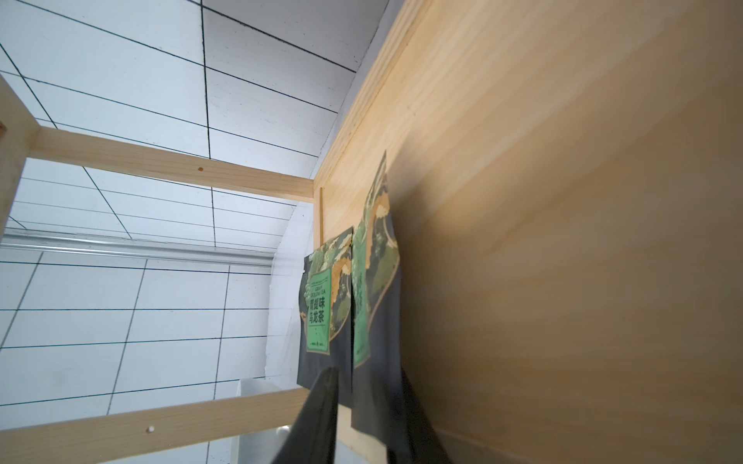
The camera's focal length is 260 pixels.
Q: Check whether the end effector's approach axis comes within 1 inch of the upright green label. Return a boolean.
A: False
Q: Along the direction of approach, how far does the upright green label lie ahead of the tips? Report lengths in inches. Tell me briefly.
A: About 2.6 inches along the axis.
